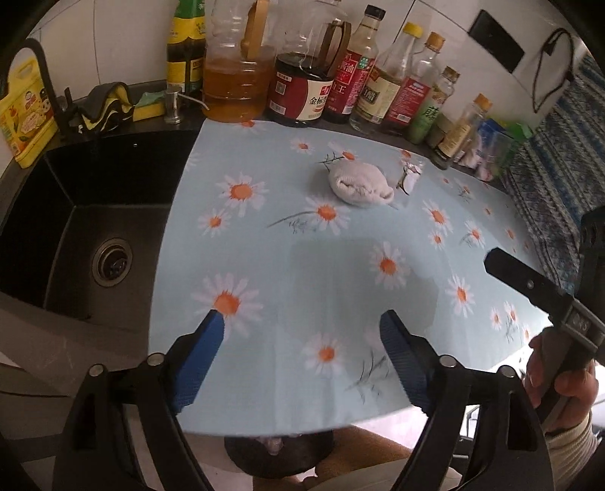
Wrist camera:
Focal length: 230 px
Prompt: When you look at this picture and think about how far things are from the camera, which would you say is nearer, the daisy tablecloth near <302, 264> or the spot at pixel <448, 99>?
Response: the daisy tablecloth near <302, 264>

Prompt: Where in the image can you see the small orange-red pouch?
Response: no small orange-red pouch in view

Prompt: Camera distance of the spot at pixel <293, 243>? A rough figure will do. Spell it out.
Response: ten inches

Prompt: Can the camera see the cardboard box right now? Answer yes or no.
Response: no

Prompt: From this vantage point, how far off is the spot at pixel <398, 183>? A rough figure will do. Spell it out.
Response: eleven inches

